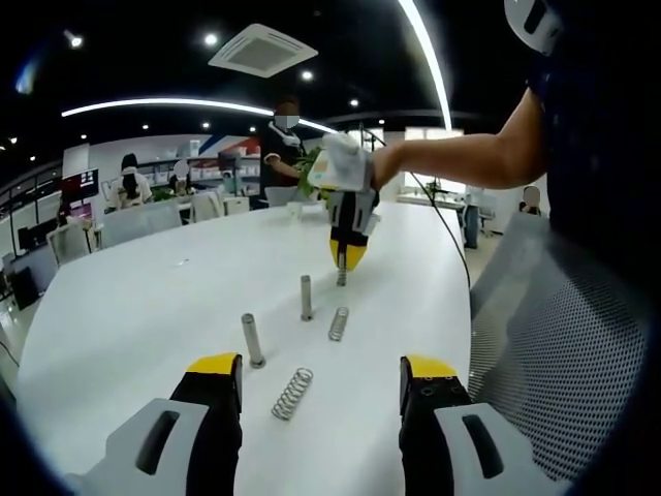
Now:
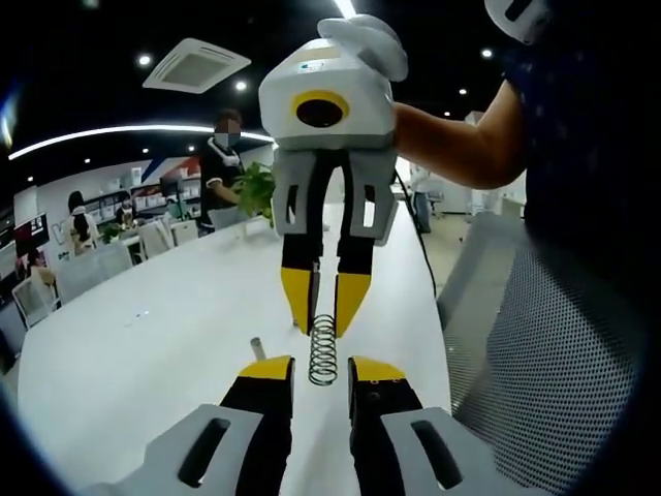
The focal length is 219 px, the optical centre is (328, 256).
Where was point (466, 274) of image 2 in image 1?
[500, 268]
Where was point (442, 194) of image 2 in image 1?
[494, 212]
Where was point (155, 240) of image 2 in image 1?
[206, 208]
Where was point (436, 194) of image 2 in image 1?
[488, 211]
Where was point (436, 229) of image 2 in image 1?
[481, 246]
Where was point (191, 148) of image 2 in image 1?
[252, 128]
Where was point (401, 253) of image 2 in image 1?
[444, 250]
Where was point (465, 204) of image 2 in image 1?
hidden
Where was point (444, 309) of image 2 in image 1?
[476, 299]
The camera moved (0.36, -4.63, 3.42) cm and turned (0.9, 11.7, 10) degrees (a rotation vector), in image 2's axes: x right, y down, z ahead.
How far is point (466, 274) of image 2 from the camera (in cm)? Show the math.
Same point in image 1: (500, 268)
Lens distortion: too large to triangulate
Depth: about 28.5 cm
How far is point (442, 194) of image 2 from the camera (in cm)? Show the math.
Same point in image 1: (494, 212)
Lens distortion: too large to triangulate
Depth: about 446.0 cm
